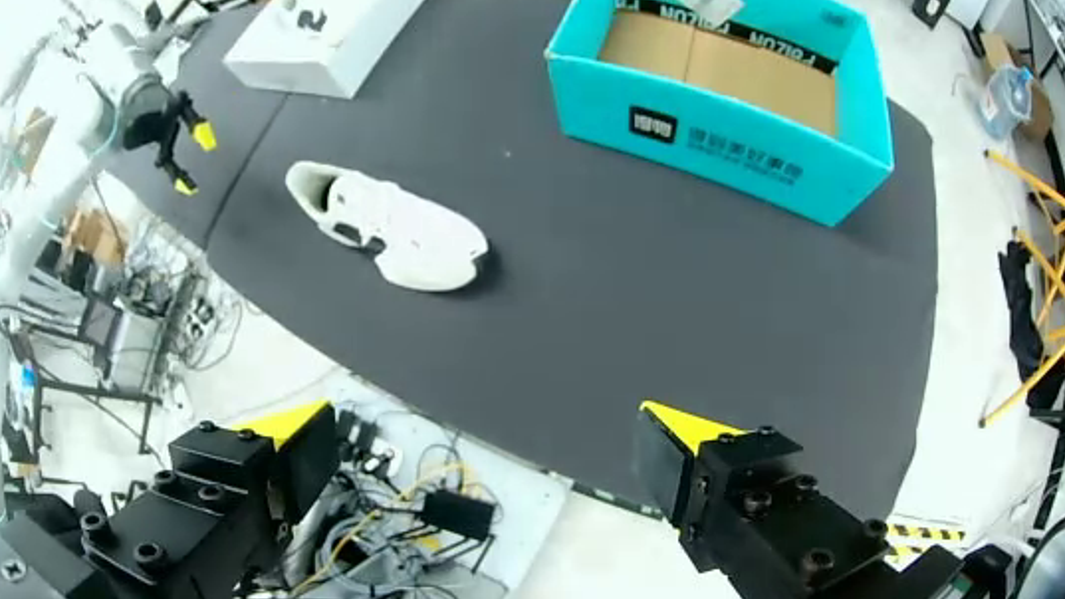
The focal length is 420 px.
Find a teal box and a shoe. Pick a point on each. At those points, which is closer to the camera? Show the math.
Teal box: at (659, 119), depth ≈ 42.5 cm
Shoe: at (427, 248), depth ≈ 47.7 cm
Depths: 42.5 < 47.7
Closer to the camera: teal box
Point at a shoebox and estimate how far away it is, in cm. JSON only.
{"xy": [324, 30], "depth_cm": 74.9}
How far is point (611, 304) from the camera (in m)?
0.471
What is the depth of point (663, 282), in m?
0.462
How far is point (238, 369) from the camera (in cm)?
149.7
